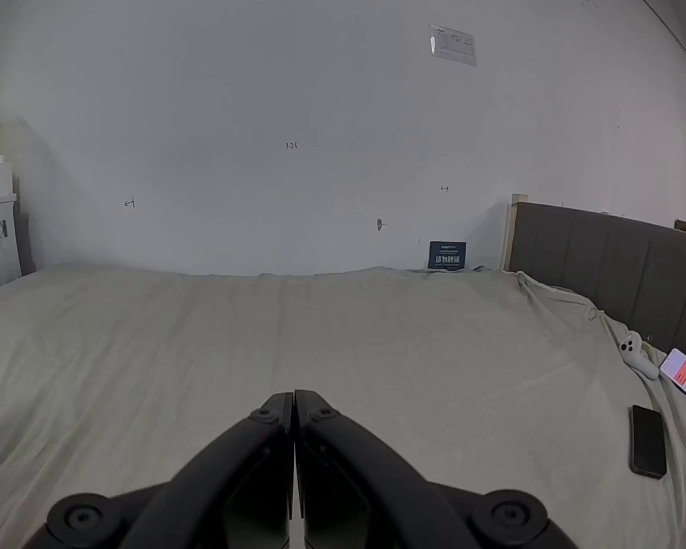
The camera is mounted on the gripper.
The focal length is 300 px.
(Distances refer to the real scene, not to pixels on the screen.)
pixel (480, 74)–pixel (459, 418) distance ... 132 centimetres
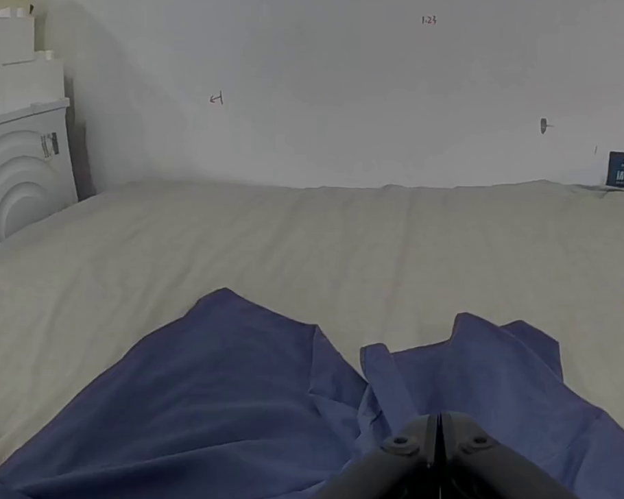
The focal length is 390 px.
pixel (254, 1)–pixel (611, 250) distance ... 112 centimetres
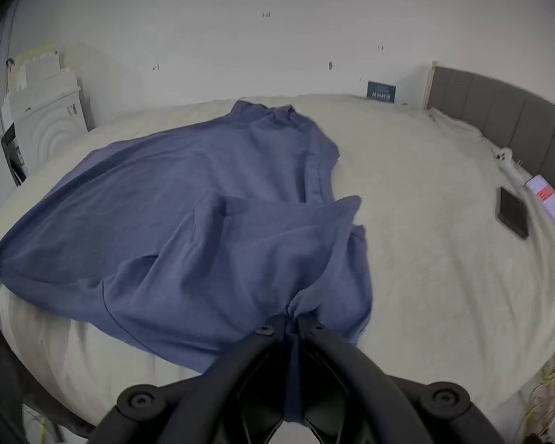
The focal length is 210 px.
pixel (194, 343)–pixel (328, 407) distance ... 10 centimetres
